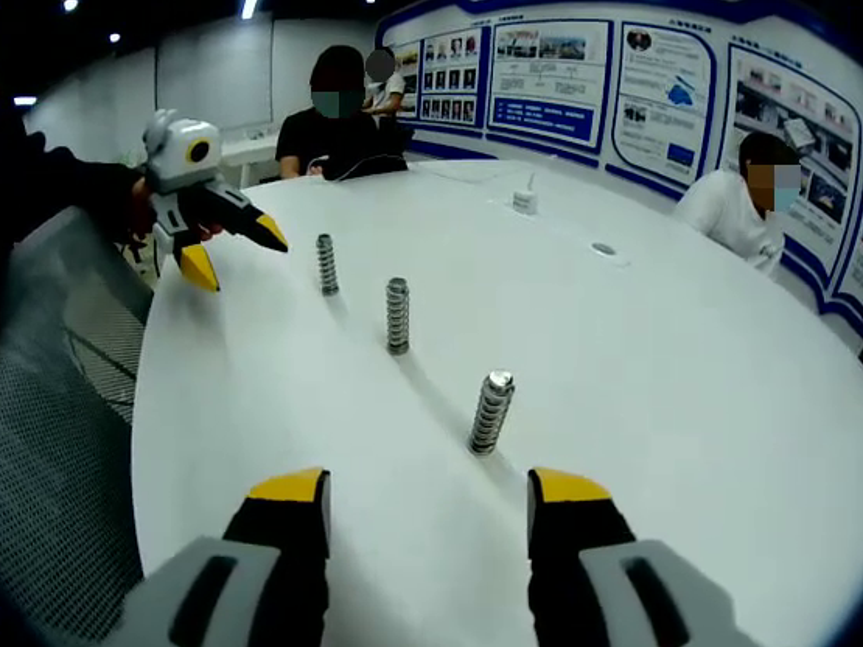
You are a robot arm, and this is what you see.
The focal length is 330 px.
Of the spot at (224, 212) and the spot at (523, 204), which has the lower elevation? spot at (523, 204)
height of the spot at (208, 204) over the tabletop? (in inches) 3.5
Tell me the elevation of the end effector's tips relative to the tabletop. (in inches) 1.6
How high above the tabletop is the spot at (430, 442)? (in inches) 0.0
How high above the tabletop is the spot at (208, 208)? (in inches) 3.3
